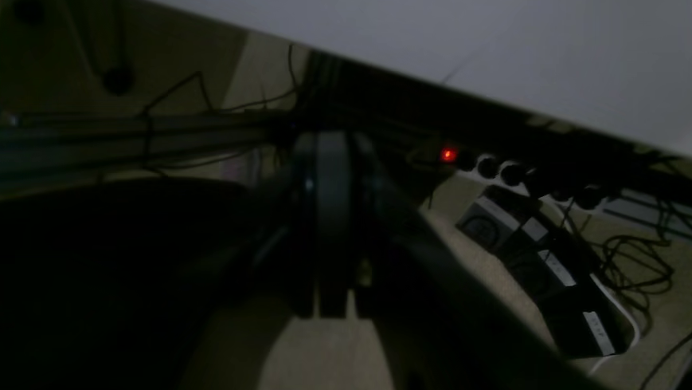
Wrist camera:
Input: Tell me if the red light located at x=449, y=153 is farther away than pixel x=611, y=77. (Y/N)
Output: Y.
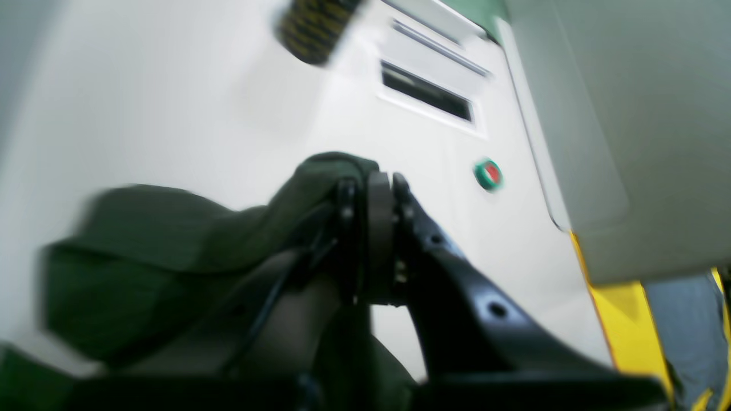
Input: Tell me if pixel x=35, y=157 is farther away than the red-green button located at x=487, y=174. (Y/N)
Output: N.
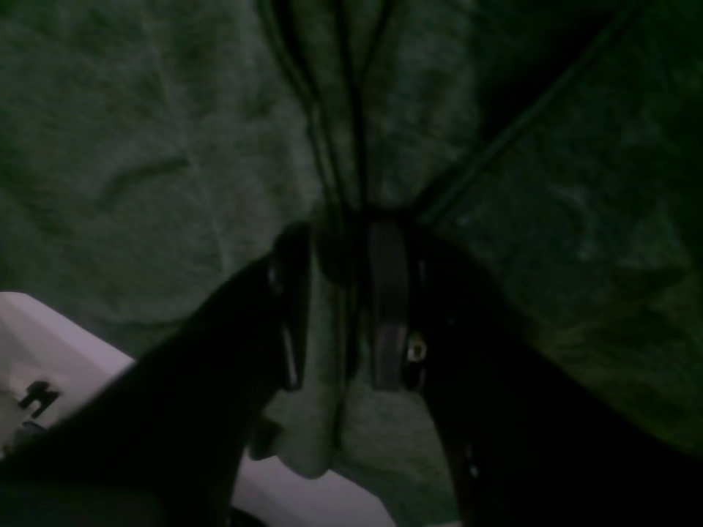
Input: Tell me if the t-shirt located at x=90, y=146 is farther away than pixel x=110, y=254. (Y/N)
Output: N.
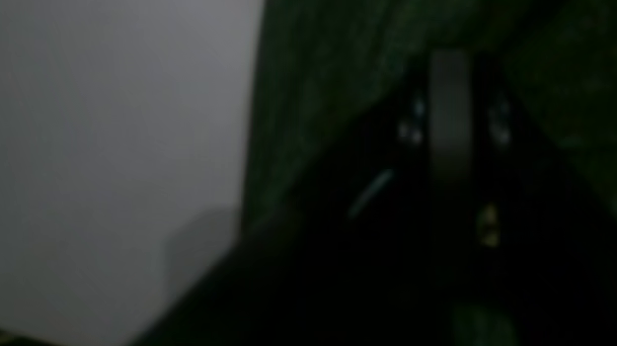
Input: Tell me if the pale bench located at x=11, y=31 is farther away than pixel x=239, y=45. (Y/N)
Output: Y.
